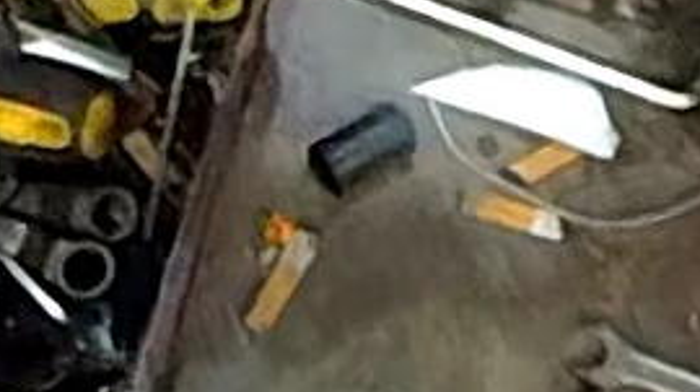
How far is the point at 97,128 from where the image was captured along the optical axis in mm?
541

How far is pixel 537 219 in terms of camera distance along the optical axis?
2.273ft

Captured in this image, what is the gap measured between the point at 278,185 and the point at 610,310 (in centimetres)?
14.5

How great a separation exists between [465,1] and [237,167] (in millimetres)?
124

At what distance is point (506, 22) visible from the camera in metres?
0.71

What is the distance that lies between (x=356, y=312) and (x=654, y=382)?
12.4 centimetres

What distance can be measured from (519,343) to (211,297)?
0.420 ft

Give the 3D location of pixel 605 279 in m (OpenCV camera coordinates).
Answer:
(0.107, 0.035, 0.692)

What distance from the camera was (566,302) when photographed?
2.224 feet

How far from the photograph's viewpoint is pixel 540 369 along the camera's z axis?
0.67 m

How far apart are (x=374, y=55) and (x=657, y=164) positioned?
128 millimetres

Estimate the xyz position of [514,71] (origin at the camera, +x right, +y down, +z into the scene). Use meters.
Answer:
(0.070, -0.053, 0.701)

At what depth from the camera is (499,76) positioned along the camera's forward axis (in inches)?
27.54

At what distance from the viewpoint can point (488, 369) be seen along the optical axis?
2.193 ft

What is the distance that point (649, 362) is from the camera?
674mm

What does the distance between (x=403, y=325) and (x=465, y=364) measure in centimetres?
3.0

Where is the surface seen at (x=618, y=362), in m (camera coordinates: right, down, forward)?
(0.109, 0.068, 0.672)

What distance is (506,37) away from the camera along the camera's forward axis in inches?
27.81
